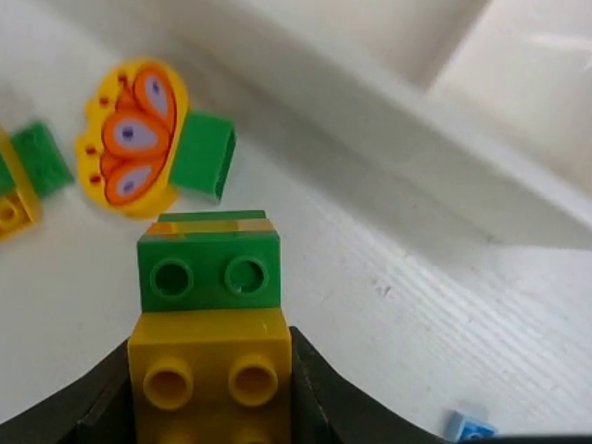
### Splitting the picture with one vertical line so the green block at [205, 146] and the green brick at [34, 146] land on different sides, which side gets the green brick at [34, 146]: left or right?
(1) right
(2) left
2

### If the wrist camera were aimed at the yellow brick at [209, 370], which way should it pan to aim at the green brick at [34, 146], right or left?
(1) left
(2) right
1

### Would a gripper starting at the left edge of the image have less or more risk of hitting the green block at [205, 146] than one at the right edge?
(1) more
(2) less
1

